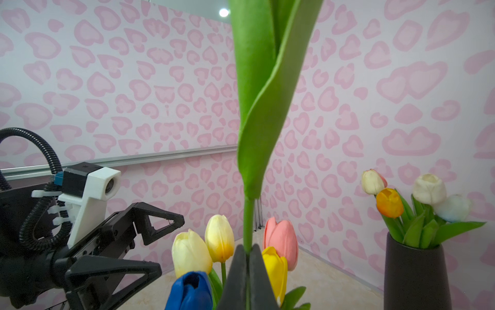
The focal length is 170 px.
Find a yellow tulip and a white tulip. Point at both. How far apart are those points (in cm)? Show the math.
Yellow tulip: at (191, 258), depth ≈ 15.2 cm
White tulip: at (428, 187), depth ≈ 24.7 cm
Offset across the image ≈ 31.2 cm
Depth offset = 24.7 - 15.2 = 9.5 cm
Straight-line distance = √(offset across the image² + depth offset²) = √(31.2² + 9.5²) = 32.6 cm
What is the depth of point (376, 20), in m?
0.439
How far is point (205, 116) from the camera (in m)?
0.777
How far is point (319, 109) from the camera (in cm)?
58.6
